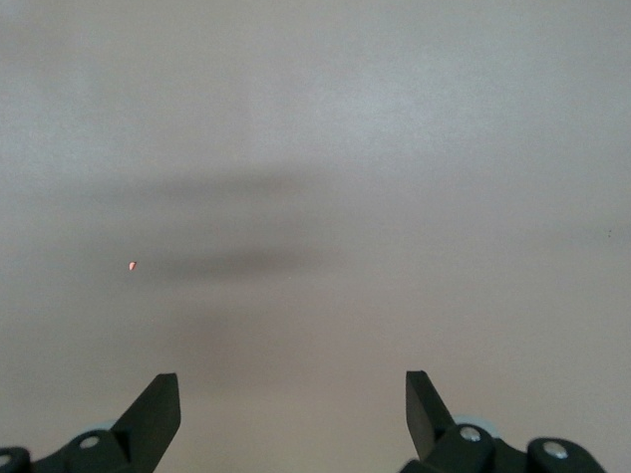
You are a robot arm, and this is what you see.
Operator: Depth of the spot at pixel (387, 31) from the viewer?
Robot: Around 18.3 inches.
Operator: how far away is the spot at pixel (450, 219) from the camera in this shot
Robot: Looks like 20.3 inches.
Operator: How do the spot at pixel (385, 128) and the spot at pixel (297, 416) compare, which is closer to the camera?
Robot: Should be the spot at pixel (385, 128).
